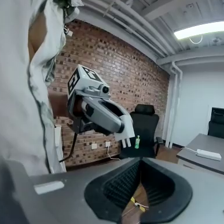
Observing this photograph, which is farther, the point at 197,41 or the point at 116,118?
the point at 197,41

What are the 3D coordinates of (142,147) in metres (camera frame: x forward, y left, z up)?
(1.244, -0.456, -0.569)

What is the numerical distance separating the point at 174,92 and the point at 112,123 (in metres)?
2.49

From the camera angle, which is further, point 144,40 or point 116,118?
point 144,40

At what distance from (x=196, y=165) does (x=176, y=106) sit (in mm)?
1914

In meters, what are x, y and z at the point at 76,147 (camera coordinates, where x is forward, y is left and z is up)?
(1.303, 0.553, -0.526)

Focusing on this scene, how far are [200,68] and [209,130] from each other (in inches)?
66.39

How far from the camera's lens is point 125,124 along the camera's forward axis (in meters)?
0.14

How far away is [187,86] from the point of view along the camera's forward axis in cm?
174.0

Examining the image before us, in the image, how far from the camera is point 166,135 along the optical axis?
203.9cm

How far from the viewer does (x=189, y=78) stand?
5.500ft

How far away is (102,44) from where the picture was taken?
4.192ft

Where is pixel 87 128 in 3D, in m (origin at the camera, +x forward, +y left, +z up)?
(0.224, 0.061, -0.040)

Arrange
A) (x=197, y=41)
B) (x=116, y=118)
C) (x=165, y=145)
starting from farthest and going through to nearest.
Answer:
(x=165, y=145) → (x=197, y=41) → (x=116, y=118)

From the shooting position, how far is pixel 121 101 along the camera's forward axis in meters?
1.58

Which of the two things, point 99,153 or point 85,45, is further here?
point 99,153

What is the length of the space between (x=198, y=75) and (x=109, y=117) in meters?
2.73

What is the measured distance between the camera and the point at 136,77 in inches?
65.54

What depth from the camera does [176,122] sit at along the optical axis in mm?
1973

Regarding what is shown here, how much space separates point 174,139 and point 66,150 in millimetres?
2566

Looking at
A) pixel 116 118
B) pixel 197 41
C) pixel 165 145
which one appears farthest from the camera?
pixel 165 145

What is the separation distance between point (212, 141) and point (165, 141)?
1.74 m

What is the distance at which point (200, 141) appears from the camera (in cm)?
70.3
